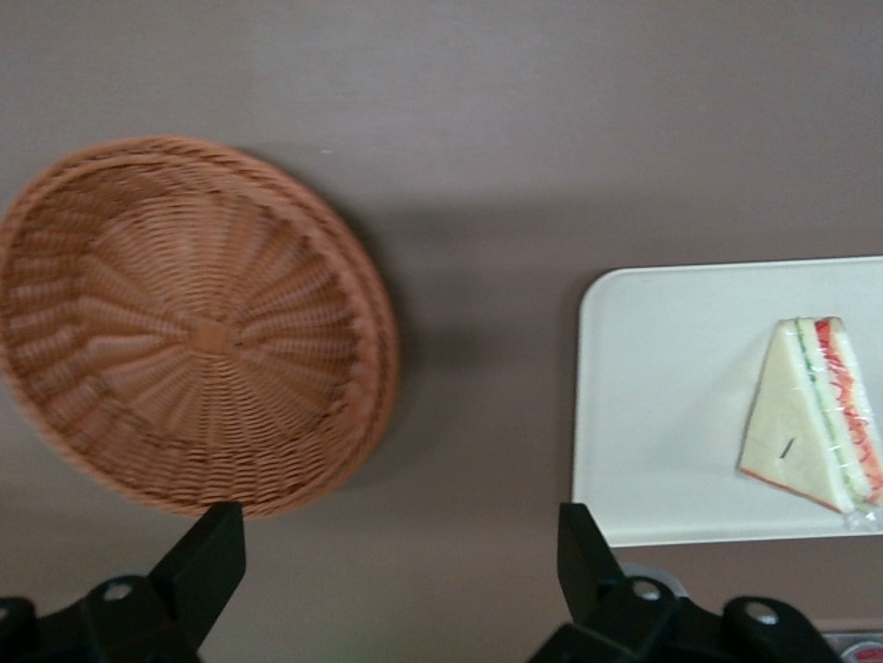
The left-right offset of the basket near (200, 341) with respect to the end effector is 18 cm left.
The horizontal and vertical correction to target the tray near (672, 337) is 20 cm right and 1 cm up.
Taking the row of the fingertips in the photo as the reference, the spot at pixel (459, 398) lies above it.
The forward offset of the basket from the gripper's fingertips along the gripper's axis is 26 cm.
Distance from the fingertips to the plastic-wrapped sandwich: 36 cm.
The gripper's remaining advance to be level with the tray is 27 cm.
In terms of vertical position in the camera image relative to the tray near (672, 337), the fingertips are further down.
